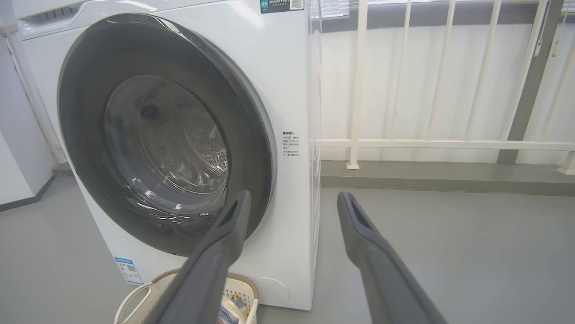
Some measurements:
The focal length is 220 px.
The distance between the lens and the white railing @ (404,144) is 116.6 cm.
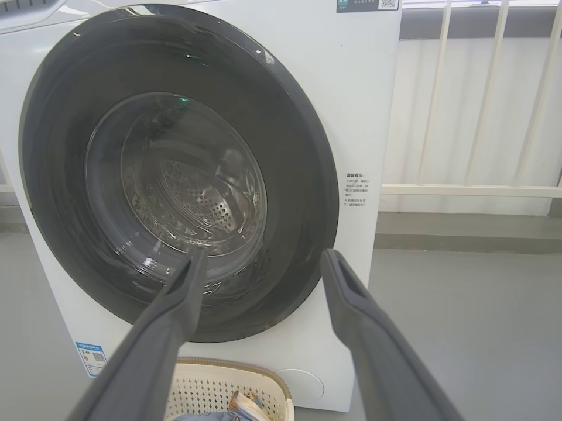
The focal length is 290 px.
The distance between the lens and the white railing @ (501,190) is 121.6 cm.
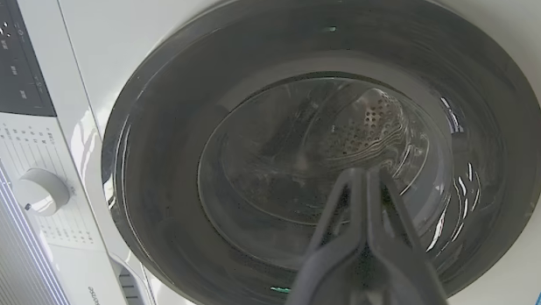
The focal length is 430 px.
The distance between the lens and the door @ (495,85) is 36.9 cm.
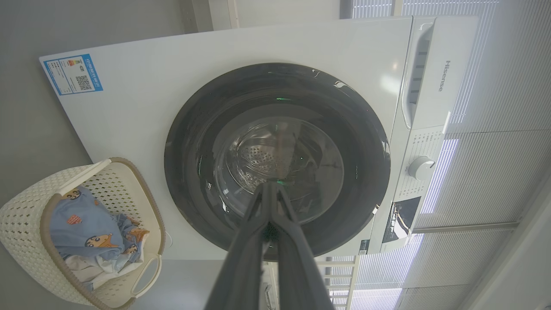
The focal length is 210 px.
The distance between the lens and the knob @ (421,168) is 44.4 cm.
